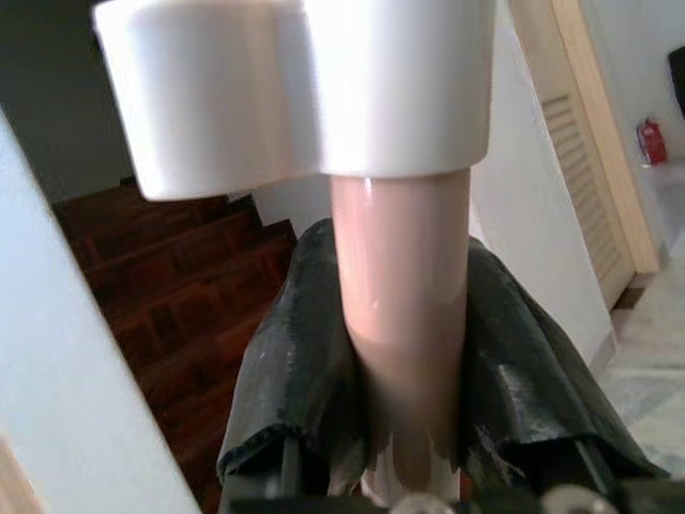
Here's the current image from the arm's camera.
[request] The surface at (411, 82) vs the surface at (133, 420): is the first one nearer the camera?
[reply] yes
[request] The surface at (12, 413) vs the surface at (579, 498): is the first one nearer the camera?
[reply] no
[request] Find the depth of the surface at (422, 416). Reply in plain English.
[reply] 0.063 m from the camera.
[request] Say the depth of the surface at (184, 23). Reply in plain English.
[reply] Roughly 0.075 m from the viewpoint.
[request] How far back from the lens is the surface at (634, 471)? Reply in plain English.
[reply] Roughly 0.081 m.
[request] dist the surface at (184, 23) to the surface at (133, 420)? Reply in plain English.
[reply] Best guess: 0.640 m.
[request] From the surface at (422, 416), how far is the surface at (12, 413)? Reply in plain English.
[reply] Estimated: 0.631 m.
